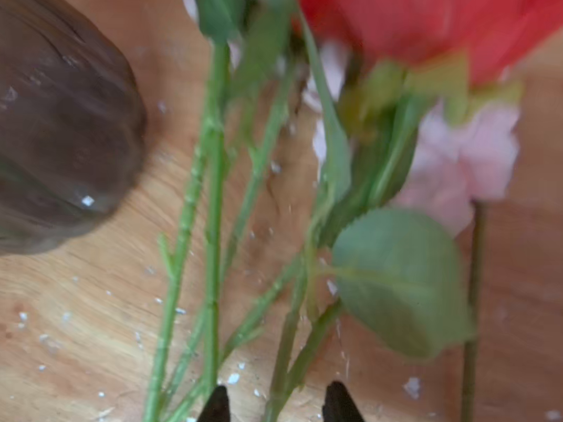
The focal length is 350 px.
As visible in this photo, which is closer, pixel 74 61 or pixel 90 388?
pixel 74 61

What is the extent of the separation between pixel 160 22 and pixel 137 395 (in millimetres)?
168

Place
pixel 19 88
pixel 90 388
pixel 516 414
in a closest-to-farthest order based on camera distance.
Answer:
pixel 19 88
pixel 516 414
pixel 90 388

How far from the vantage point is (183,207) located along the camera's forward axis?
0.535ft

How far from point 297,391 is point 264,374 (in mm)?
15

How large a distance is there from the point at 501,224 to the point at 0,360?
22.8 centimetres

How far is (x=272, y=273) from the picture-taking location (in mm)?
154

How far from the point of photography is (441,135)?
0.109 metres

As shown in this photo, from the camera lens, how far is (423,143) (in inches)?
4.32

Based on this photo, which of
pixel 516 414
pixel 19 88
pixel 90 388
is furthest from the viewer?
pixel 90 388

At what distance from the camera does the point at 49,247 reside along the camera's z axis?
15.1 cm

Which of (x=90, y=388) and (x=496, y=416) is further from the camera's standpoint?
(x=90, y=388)

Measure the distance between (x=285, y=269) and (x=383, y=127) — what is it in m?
0.072

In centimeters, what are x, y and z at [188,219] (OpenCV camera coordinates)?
(-4.2, 0.3, 15.9)

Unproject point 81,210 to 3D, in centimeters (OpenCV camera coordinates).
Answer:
(-8.1, 0.0, 14.2)

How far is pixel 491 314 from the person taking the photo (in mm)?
141

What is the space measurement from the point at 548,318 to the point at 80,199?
188 mm

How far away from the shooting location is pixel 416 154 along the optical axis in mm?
111

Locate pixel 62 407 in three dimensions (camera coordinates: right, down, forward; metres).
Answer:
(-0.096, 0.081, 0.156)

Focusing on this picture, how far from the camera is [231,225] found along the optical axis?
15.9 centimetres

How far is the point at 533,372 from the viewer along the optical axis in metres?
0.136

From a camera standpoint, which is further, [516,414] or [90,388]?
[90,388]

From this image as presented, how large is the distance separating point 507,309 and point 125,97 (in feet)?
0.568
